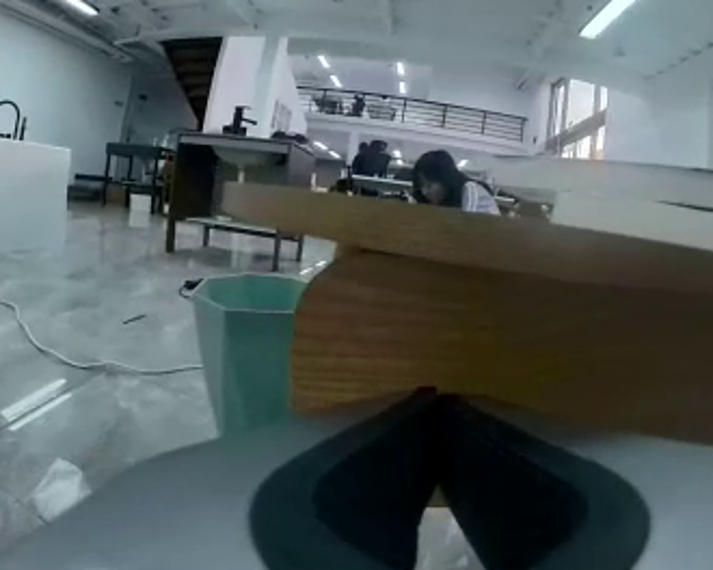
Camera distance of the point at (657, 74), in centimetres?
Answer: 267.6 cm or so.
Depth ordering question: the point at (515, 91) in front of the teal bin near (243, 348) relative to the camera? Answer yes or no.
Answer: no
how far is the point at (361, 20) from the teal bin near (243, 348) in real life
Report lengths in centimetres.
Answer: About 458.2 cm, straight-line.
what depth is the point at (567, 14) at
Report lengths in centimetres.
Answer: Approximately 228.8 cm.
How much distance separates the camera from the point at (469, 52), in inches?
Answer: The depth is 136.0 in.
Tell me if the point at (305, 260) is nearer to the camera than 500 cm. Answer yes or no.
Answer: yes
